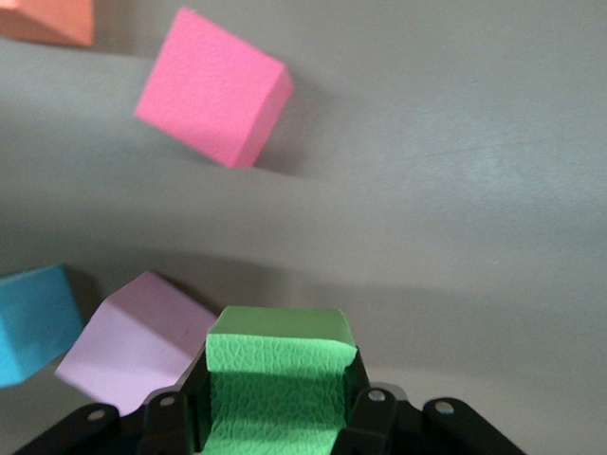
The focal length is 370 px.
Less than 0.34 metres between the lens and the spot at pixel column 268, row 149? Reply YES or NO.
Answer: YES
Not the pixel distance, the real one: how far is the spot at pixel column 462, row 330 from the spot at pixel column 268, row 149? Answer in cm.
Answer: My estimate is 19.0 centimetres.
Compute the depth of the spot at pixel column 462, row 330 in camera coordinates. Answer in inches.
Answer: 10.5 inches.
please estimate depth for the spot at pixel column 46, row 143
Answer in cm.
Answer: Roughly 25.6 centimetres.
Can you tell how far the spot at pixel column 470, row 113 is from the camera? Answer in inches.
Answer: The camera is 9.5 inches from the spot at pixel column 470, row 113.
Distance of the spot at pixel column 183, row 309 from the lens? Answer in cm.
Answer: 25.5 centimetres, roughly.
